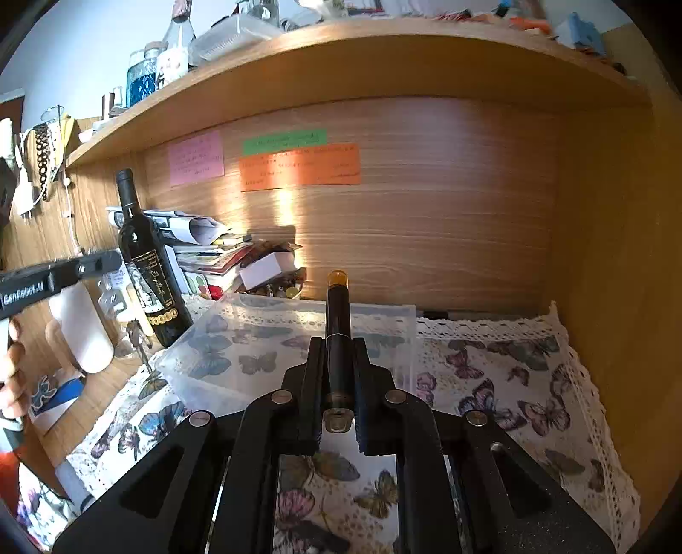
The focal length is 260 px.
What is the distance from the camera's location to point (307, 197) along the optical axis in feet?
1.31

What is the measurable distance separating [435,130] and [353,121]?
0.388 feet

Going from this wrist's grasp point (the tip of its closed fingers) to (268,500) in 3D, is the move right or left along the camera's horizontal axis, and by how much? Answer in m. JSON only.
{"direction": "left", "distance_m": 0.016}

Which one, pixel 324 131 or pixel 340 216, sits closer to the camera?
pixel 324 131

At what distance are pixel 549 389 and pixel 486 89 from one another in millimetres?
367

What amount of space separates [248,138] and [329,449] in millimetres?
446

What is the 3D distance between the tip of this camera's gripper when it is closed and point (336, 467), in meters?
0.15

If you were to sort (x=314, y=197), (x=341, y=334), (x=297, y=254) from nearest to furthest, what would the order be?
(x=341, y=334) < (x=314, y=197) < (x=297, y=254)

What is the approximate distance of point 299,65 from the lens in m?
0.16

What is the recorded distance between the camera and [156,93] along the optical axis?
0.511 feet

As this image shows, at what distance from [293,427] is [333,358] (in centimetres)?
3.9

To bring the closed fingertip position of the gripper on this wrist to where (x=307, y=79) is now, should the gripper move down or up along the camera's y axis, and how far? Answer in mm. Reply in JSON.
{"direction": "up", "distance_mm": 240}

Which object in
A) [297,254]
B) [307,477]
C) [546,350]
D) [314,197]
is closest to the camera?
[307,477]

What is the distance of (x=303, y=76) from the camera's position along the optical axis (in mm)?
194

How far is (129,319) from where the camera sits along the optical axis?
16.17 inches

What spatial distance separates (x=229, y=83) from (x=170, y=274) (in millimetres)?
296

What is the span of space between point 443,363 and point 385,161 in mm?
286

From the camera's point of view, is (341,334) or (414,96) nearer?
(341,334)

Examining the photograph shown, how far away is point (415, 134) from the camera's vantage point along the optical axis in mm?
315

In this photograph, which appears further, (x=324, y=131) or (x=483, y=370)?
(x=324, y=131)

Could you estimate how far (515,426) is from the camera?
19.7 centimetres

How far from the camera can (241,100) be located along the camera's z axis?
0.24 m

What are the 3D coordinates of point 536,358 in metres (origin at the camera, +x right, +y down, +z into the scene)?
(0.274, 0.103, 0.271)

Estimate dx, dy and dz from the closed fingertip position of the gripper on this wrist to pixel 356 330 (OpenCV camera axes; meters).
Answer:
(0.030, 0.032, 0.247)

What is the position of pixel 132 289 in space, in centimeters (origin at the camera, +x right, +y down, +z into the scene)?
(-35.6, 1.2, 36.3)

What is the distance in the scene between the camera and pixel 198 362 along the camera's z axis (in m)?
0.32

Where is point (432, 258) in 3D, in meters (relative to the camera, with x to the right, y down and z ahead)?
(0.153, -0.039, 0.392)
